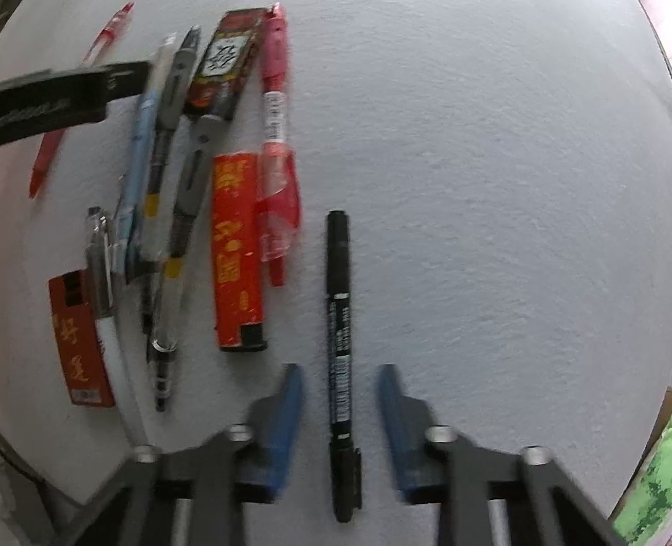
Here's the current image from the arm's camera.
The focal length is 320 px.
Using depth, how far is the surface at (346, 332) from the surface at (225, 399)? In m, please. Around 0.062 m
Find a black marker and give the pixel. (340, 342)
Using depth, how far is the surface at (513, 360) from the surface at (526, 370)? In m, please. Around 0.010 m
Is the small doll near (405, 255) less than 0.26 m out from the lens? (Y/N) Small doll not visible
